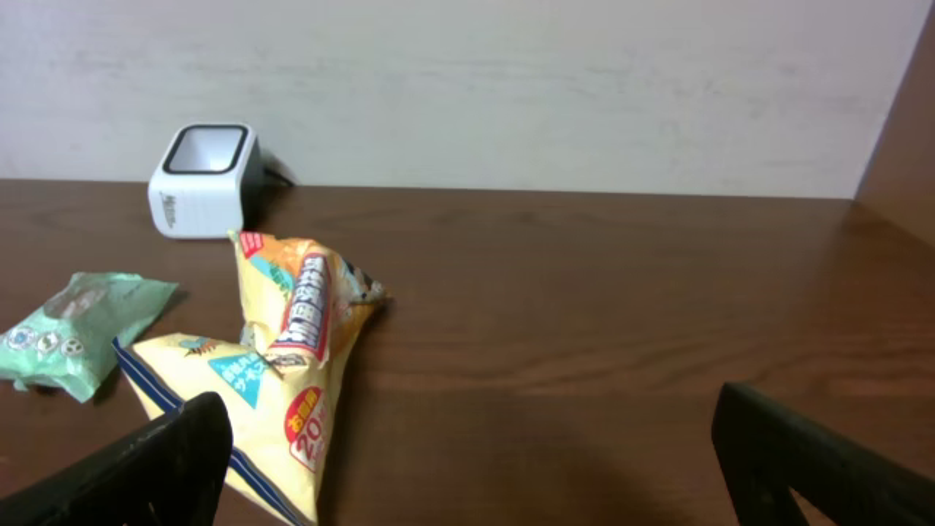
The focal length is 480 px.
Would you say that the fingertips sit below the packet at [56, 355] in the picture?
yes

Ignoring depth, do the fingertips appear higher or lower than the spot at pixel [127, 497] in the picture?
higher

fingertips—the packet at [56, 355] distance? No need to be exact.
32cm

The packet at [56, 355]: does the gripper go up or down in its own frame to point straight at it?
down

